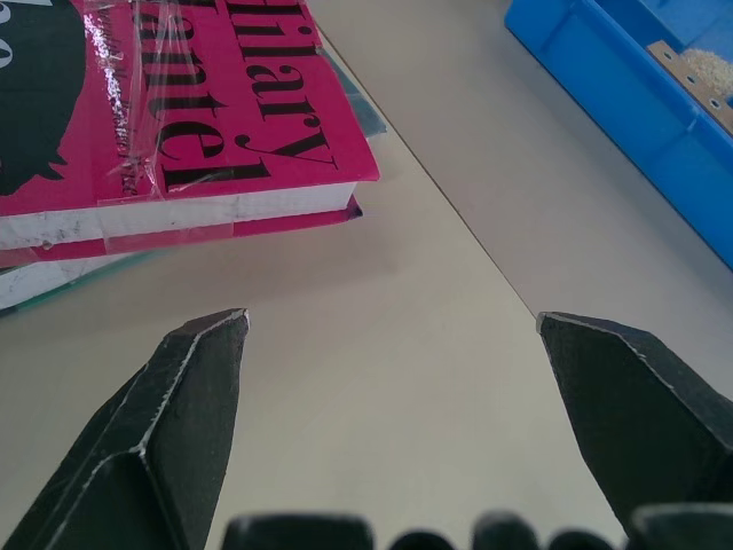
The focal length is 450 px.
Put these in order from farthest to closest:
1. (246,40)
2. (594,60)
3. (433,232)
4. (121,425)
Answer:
(594,60) > (433,232) > (246,40) > (121,425)

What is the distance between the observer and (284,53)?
0.22m

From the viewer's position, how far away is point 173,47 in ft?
0.64

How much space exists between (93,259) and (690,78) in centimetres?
47.8

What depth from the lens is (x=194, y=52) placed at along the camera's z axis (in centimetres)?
19.9

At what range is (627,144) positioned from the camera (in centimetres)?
36.9

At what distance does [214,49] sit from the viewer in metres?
0.20

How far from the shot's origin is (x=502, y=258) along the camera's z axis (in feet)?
0.94

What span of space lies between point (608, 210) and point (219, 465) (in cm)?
34.7

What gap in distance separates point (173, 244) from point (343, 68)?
0.617 ft

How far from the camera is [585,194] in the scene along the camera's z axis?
0.34 m

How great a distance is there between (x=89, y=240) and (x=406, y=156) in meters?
0.19

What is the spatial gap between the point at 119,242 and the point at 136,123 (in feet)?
0.15

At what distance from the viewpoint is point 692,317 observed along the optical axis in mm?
323

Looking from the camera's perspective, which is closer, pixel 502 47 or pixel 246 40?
pixel 246 40

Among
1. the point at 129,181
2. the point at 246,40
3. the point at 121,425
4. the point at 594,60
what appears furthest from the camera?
the point at 594,60

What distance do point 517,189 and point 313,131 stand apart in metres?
0.17

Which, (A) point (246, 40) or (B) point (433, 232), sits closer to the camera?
(A) point (246, 40)

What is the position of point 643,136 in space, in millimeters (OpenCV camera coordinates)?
(224, -109, 354)

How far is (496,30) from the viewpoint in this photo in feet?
1.29

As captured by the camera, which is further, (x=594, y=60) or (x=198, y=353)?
(x=594, y=60)

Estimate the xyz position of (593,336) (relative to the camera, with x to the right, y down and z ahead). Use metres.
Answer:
(0.042, 0.011, 0.082)

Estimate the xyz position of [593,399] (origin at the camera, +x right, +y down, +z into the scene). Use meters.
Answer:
(0.043, 0.023, 0.082)
